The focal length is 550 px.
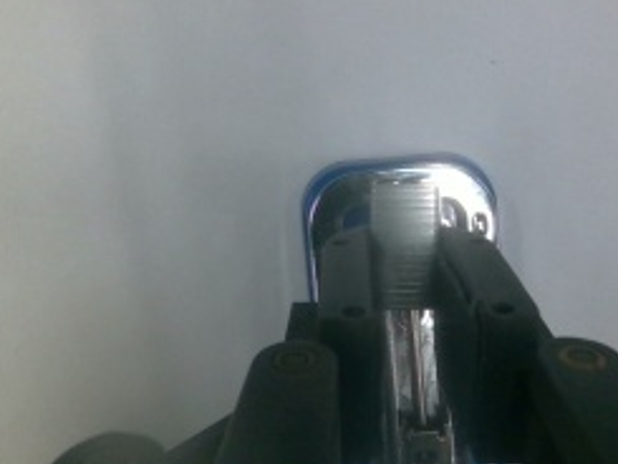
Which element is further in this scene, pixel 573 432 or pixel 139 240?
pixel 139 240

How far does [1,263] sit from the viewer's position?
17.9cm

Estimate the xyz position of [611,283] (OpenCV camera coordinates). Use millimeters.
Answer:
(94, 16, 163)

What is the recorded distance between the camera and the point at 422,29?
16.5cm

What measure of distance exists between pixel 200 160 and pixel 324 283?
0.319 feet

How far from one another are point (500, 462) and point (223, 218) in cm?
11.6

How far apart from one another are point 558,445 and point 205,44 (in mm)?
150

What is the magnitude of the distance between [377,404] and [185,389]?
11.2 centimetres

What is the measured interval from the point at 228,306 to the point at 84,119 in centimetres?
7.2

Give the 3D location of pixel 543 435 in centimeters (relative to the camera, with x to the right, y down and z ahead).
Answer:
(3.0, 2.6, 6.8)

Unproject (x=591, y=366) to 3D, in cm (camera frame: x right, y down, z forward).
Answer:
(3.6, 1.7, 6.7)

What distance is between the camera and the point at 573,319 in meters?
0.16

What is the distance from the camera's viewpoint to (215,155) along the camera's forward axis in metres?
0.17

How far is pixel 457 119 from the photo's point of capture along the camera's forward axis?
165 mm

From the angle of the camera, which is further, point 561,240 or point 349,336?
point 561,240

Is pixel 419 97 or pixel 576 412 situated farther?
pixel 419 97

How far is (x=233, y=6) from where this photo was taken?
17.0 centimetres

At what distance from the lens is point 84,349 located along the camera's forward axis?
178 millimetres

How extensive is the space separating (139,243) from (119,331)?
29 mm

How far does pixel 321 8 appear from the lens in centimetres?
16.7

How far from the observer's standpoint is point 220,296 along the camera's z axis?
173mm
